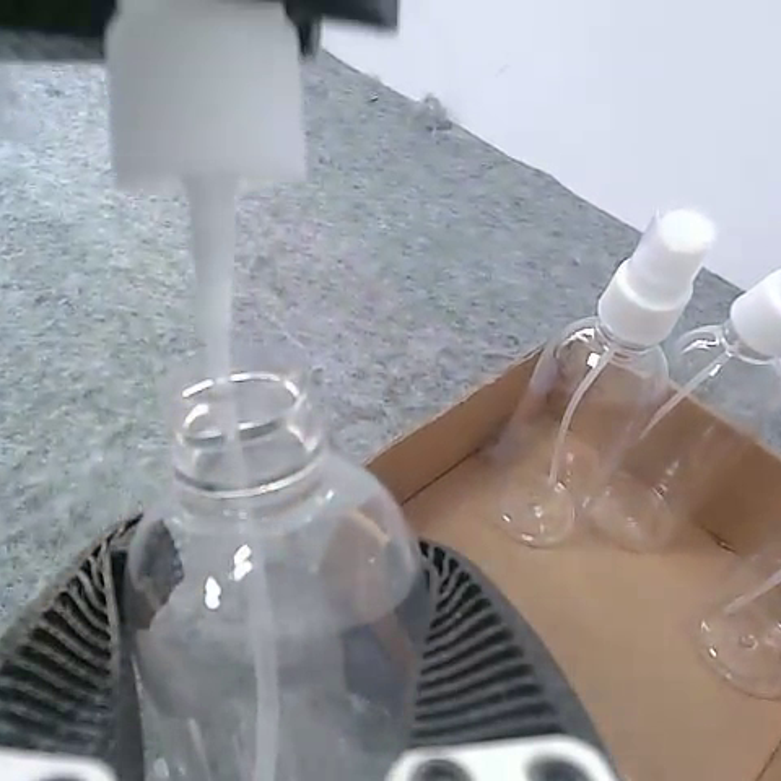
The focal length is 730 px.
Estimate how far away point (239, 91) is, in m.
0.087
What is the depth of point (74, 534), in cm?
29.1
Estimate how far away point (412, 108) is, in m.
0.587
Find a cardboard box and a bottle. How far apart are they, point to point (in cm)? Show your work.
Cardboard box: at (615, 614), depth ~ 29.1 cm
Bottle: at (601, 373), depth ~ 25.2 cm
Offset across the image ~ 9.6 cm
Depth offset = 29.1 - 25.2 = 3.9 cm
Total distance = sqrt(offset across the image**2 + depth offset**2) = sqrt(9.6**2 + 3.9**2) = 10.4 cm
